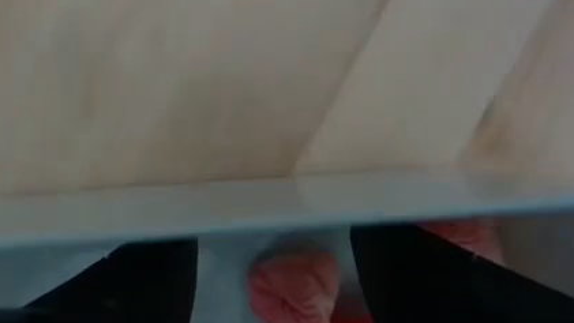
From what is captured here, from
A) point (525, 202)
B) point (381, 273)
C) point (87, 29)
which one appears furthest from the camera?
point (525, 202)

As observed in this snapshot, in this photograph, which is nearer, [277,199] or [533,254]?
[277,199]

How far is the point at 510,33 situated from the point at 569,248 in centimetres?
7.7

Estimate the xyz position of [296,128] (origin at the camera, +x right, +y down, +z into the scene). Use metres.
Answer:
(0.003, -0.011, 0.144)

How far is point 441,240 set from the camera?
86 mm

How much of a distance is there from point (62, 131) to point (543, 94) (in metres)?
0.16

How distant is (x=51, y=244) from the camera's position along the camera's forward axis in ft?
0.42

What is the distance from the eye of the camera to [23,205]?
5.12 inches

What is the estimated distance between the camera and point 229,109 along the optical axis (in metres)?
0.14

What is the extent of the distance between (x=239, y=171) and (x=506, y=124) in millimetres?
91

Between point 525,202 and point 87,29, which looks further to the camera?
point 525,202

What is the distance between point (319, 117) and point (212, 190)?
42mm

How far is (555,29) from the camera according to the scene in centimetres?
15.6

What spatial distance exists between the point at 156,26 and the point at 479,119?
0.362ft

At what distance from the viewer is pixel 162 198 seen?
5.35 inches

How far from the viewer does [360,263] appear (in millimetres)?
104

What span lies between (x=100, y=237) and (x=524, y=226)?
0.459ft

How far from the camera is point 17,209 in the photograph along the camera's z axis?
0.13m

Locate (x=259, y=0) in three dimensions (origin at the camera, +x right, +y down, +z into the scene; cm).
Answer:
(-0.9, -5.1, 13.8)

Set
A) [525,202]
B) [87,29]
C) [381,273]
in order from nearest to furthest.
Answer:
[381,273] < [87,29] < [525,202]

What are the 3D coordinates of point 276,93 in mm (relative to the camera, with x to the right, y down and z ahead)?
(-4, -22, 142)

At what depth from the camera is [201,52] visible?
0.14 metres
